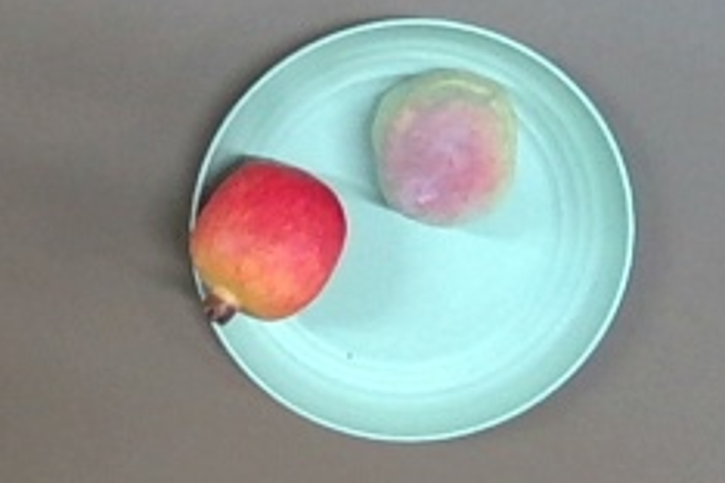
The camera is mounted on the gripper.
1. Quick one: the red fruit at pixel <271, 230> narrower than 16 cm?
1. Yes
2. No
1. Yes
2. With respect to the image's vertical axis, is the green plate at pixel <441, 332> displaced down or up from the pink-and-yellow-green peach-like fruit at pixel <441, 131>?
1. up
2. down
2. down
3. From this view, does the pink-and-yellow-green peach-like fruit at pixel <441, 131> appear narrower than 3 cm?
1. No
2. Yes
1. No
